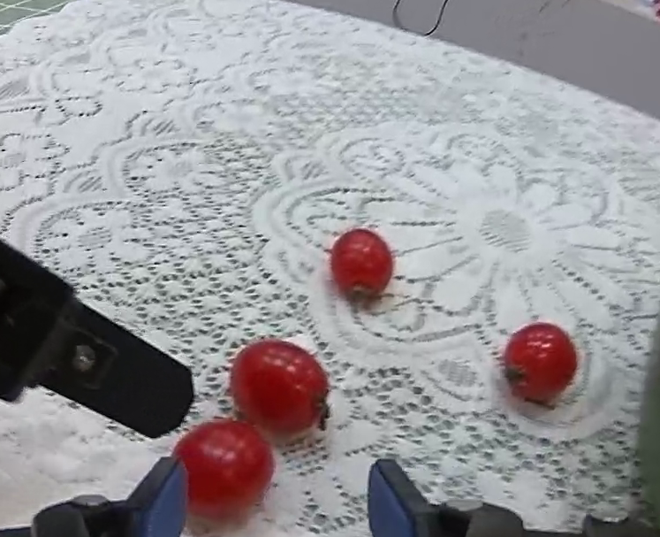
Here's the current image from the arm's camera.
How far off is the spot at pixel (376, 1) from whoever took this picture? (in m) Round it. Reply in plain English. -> The camera sees the spot at pixel (376, 1) at a depth of 1.72 m.
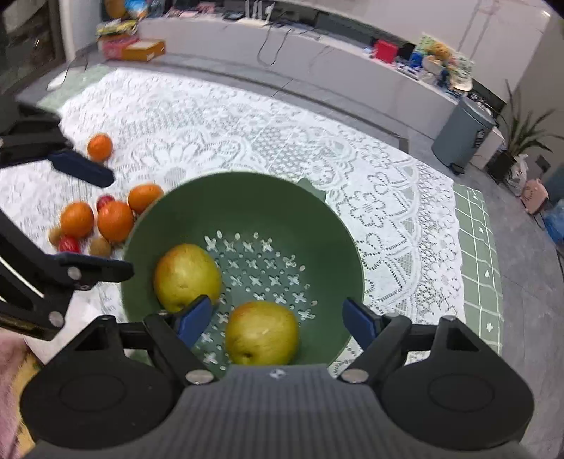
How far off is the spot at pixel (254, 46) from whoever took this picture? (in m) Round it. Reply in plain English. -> The camera sees the spot at pixel (254, 46) at a depth of 1.37 m.
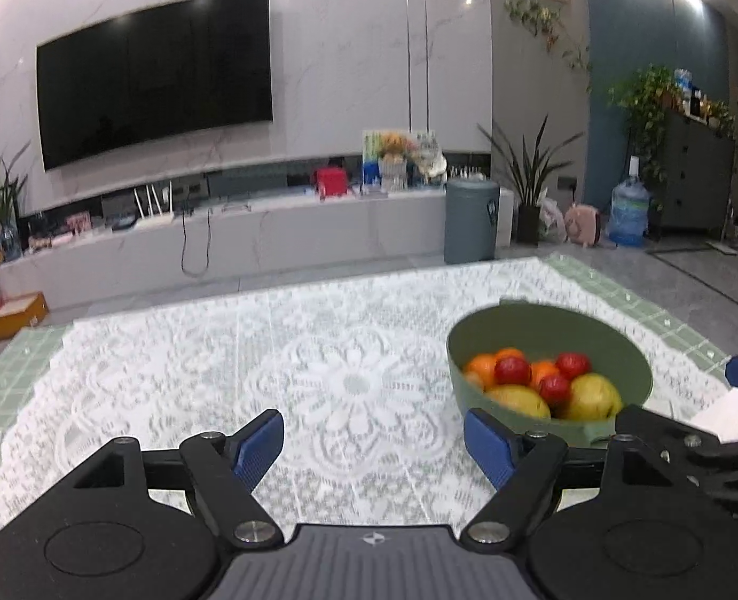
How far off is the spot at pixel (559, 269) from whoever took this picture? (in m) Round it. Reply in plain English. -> The camera sees the spot at pixel (559, 269) at a depth of 0.72 m.
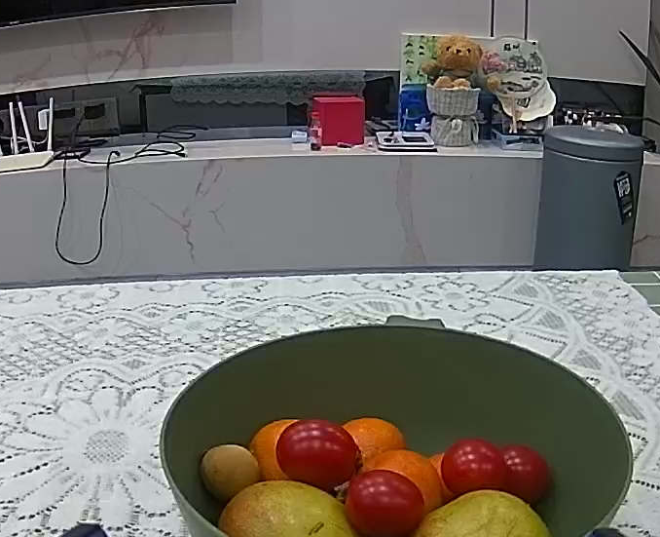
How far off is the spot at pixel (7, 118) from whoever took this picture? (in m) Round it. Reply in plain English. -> The camera sees the spot at pixel (7, 118) at a depth of 1.92 m.
